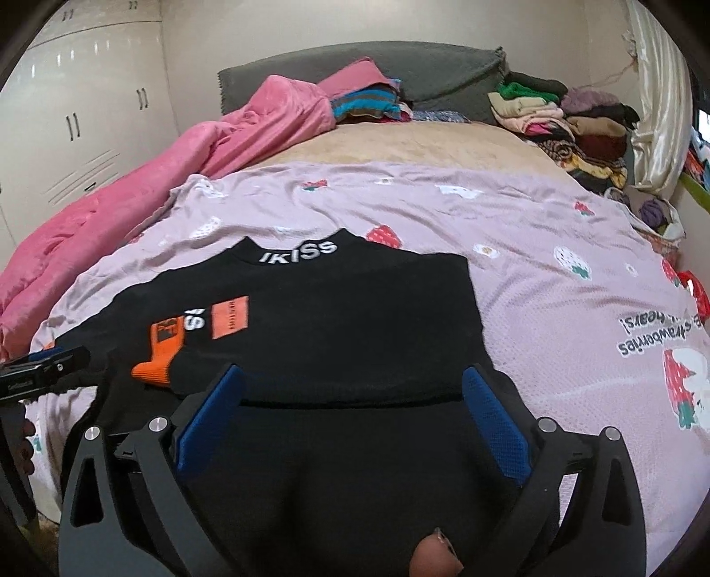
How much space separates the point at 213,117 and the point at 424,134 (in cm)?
201.8

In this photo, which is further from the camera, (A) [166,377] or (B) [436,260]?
(B) [436,260]

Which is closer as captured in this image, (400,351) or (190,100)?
(400,351)

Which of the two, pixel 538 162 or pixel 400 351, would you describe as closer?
pixel 400 351

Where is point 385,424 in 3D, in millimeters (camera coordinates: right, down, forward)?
(23, 93, 174)

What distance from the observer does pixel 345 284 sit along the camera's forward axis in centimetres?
27.8

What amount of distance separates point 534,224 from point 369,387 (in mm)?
385

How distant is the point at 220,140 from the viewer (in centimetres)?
82.1

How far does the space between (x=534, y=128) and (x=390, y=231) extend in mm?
1391

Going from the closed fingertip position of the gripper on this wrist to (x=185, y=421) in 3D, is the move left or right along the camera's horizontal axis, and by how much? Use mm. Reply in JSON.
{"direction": "left", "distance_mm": 54}

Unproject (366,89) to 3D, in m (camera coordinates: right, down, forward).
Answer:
(0.077, -1.147, 1.241)

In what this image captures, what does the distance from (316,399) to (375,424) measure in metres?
0.046

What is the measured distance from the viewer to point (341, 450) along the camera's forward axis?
0.526 ft

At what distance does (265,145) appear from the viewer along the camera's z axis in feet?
2.835

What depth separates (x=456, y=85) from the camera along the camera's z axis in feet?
4.398

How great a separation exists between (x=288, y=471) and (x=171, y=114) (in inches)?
119.88

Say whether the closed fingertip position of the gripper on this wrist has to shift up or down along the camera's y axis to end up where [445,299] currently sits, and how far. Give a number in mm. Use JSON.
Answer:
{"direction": "up", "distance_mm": 29}

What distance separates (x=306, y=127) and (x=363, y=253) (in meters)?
1.027

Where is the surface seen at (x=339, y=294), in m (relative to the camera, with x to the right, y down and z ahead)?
(-0.013, 0.002, 0.269)

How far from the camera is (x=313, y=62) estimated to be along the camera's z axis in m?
1.408

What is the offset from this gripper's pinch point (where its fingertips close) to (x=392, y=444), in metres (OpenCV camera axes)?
(0.026, 0.066, 0.032)

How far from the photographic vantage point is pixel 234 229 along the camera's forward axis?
1.251 feet

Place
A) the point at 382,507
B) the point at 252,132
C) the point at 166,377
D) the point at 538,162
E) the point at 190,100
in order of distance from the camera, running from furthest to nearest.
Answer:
the point at 190,100 → the point at 252,132 → the point at 538,162 → the point at 166,377 → the point at 382,507

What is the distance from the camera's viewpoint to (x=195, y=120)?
188.9 centimetres

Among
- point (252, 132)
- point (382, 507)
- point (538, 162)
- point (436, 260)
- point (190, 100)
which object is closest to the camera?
point (382, 507)

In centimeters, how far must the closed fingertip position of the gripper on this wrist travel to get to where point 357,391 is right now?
7.4

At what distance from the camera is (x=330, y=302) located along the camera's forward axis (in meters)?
0.262
